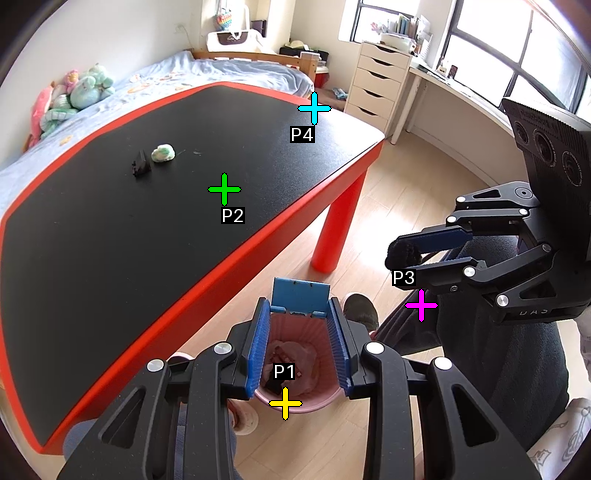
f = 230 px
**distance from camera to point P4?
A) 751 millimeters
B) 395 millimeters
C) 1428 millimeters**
B

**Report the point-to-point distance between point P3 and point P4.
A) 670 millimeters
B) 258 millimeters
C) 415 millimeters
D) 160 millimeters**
C

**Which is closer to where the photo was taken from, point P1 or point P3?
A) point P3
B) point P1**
A

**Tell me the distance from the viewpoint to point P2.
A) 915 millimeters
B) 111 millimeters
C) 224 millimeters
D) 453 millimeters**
C

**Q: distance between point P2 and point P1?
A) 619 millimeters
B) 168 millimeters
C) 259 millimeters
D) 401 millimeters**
D

